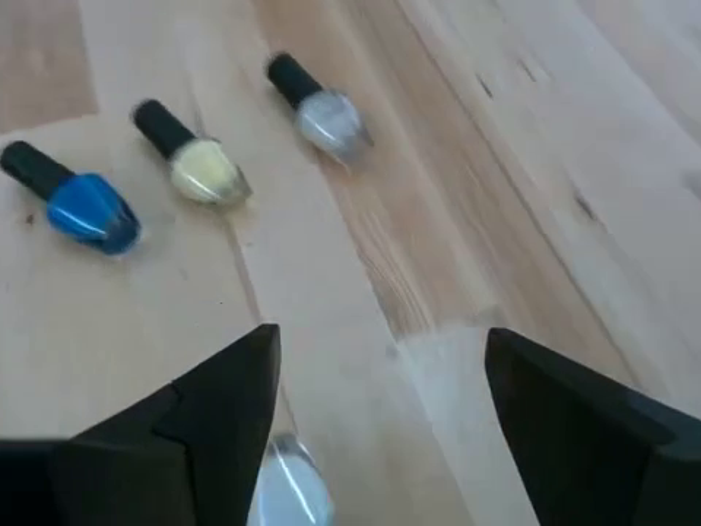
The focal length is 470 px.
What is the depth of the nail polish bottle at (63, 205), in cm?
18.3
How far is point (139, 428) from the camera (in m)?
0.06
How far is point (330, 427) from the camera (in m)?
0.17
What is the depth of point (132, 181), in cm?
20.9
